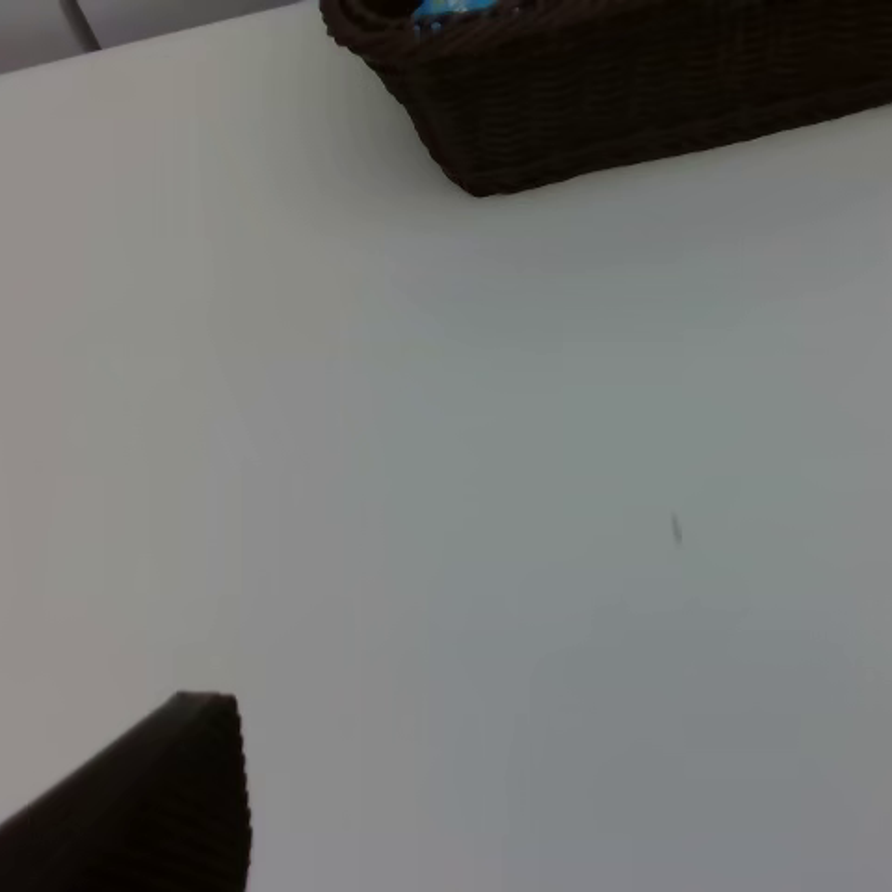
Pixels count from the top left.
How far is it from the fingertips to the dark olive-brown basket near (528, 93)? -> Distance is 0.376 m.
